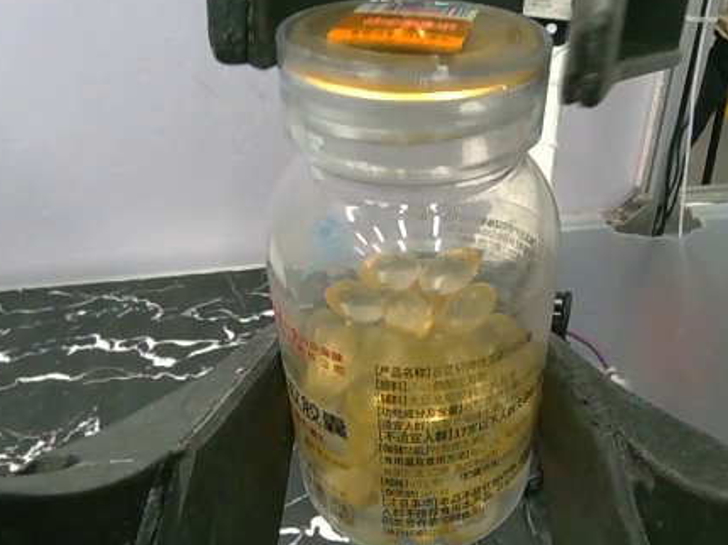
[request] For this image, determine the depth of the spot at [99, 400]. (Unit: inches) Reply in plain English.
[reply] The spot at [99, 400] lies at roughly 23.3 in from the camera.
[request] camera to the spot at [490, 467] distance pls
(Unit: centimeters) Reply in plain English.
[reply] Seen from the camera, the spot at [490, 467] lies at a depth of 11.6 cm.
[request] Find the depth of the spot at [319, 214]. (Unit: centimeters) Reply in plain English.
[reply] The spot at [319, 214] appears at a camera distance of 9.8 cm.
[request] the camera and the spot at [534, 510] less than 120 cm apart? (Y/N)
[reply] Y
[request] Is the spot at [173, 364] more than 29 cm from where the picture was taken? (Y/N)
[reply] Y
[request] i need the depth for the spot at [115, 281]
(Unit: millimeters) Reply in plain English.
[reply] From the lens, the spot at [115, 281] is about 741 mm away.
